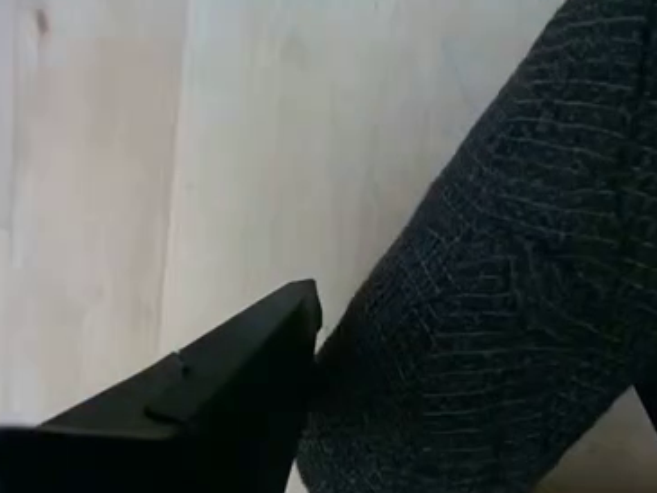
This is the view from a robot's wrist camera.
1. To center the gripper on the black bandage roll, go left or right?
right
